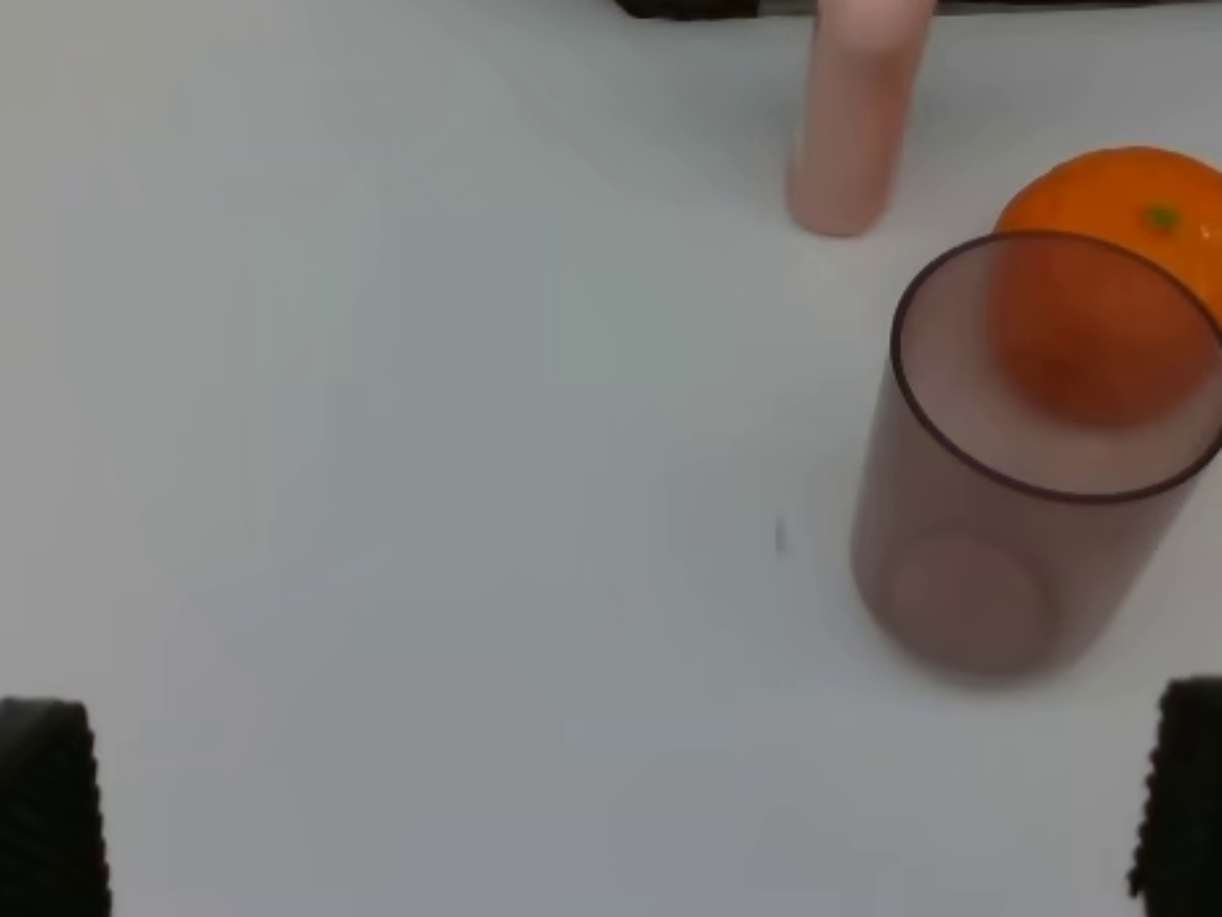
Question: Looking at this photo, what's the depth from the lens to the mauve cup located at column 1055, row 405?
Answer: The mauve cup located at column 1055, row 405 sits about 0.379 m away.

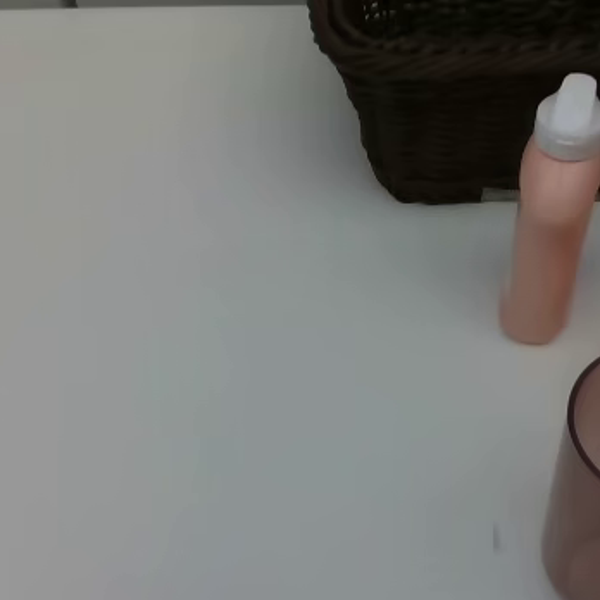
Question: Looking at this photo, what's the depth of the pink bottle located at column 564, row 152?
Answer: The pink bottle located at column 564, row 152 sits about 0.411 m away.

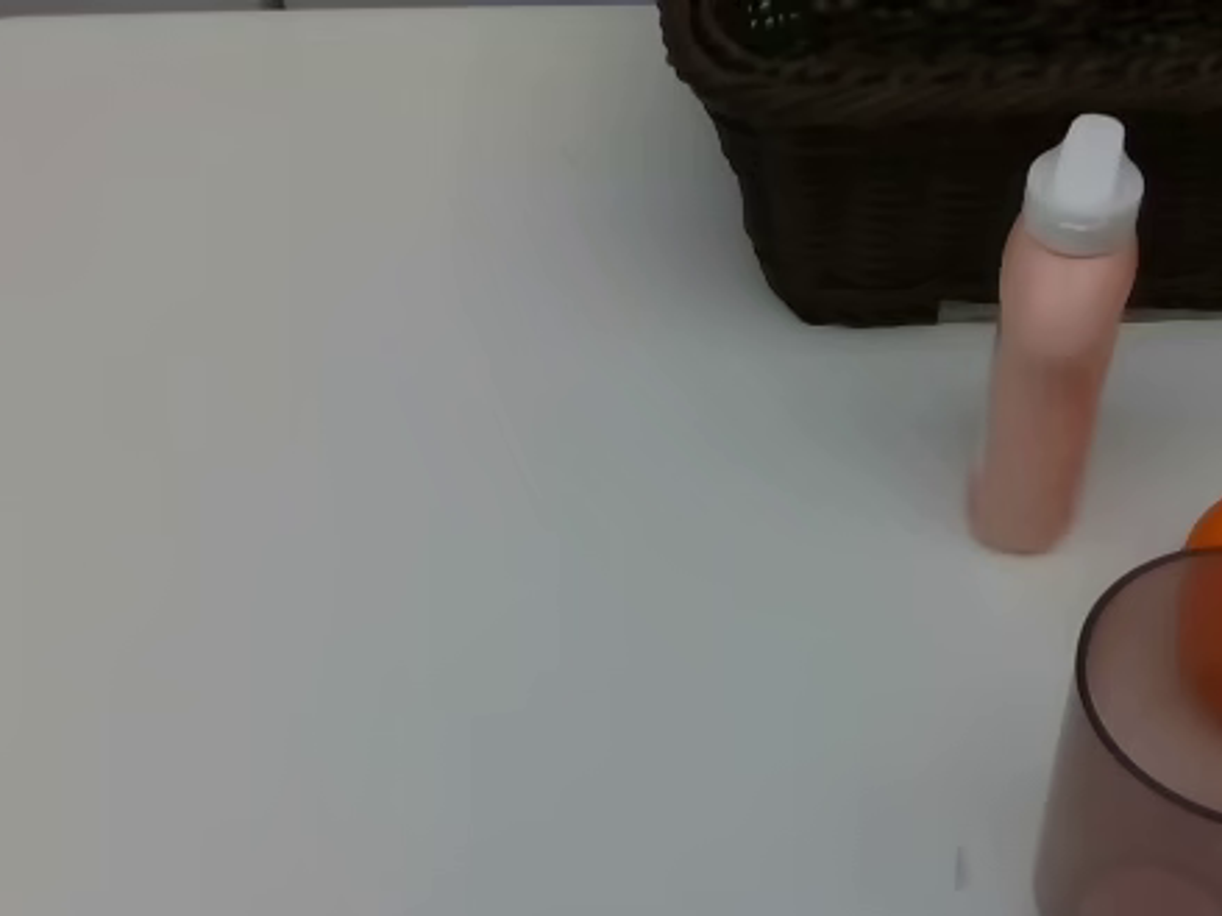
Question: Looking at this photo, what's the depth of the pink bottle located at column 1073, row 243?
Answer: The pink bottle located at column 1073, row 243 sits about 0.410 m away.

